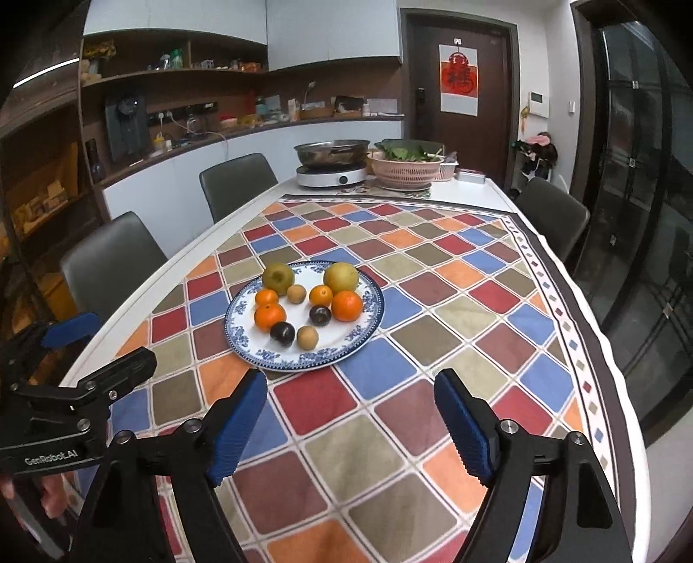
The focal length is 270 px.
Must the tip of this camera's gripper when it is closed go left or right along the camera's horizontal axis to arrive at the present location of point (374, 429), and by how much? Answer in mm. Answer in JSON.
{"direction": "right", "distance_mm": 21}

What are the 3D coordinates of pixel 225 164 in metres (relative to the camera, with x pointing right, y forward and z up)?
(-0.495, 0.883, 0.531)

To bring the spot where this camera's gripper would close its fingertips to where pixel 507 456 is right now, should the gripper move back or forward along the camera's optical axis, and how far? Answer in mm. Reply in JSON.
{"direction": "back", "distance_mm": 69}

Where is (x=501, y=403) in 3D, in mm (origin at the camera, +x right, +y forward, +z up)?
(161, 236, -111)

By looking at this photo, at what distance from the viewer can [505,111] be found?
1.604 m

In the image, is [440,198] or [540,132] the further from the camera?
[540,132]

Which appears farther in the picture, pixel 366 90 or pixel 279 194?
pixel 366 90

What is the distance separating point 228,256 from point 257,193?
619mm

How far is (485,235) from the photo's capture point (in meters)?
0.541

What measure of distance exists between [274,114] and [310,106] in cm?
33.1

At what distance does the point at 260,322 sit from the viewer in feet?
1.041

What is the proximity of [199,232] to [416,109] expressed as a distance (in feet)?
6.487

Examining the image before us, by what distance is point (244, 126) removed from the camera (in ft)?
5.135

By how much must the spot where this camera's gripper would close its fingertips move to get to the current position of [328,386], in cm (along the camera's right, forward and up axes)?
(-2.4, 14.2, -5.7)

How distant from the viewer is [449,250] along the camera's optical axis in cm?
48.4

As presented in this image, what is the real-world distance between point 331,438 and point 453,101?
2.506 meters

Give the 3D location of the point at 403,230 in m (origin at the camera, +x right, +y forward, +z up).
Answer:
(0.113, 0.556, 0.146)

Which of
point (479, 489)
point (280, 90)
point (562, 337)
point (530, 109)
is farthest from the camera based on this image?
point (280, 90)

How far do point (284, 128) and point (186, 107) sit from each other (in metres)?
0.788

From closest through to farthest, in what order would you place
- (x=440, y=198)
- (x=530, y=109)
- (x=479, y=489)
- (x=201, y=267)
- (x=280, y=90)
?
(x=479, y=489) → (x=201, y=267) → (x=440, y=198) → (x=530, y=109) → (x=280, y=90)

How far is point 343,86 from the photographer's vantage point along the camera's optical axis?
1687mm

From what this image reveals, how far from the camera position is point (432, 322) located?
1.110 feet

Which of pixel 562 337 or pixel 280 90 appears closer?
pixel 562 337

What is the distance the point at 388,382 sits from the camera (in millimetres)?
272

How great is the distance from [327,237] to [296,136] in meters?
1.726

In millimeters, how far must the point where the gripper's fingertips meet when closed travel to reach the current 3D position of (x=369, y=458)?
133

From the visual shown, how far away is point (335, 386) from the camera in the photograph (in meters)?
0.271
